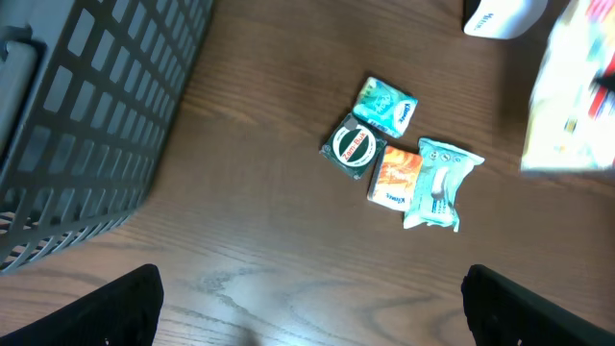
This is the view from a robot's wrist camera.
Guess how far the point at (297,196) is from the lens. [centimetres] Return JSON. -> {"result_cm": 41.7}
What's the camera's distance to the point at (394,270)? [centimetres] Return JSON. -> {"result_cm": 42.0}
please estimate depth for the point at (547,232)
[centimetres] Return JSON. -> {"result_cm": 44.0}
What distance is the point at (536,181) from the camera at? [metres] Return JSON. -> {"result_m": 0.445}
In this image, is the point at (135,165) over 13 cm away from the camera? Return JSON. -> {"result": true}
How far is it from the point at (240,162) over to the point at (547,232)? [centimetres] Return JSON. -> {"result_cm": 44.1}
